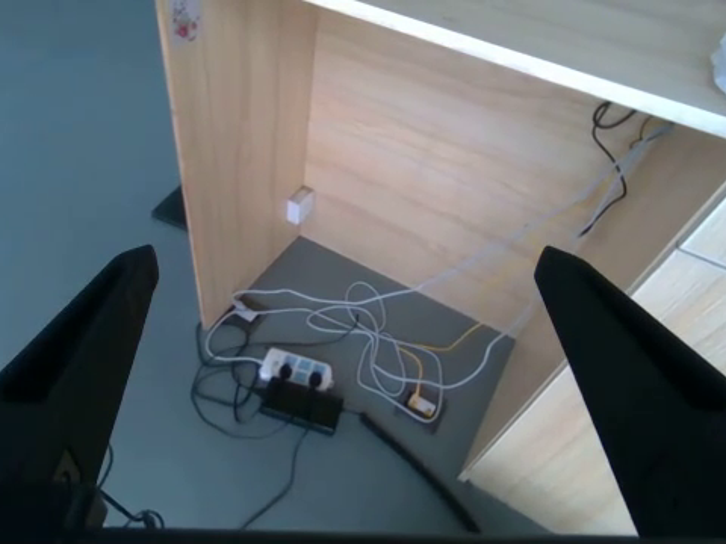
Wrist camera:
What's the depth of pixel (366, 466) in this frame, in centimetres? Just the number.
117.9
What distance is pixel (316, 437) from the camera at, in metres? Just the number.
1.199
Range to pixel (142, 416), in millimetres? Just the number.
1156
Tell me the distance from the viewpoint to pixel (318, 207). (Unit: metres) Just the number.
1.469
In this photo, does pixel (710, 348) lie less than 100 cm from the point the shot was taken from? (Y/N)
Y
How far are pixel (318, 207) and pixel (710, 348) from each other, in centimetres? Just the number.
102.1
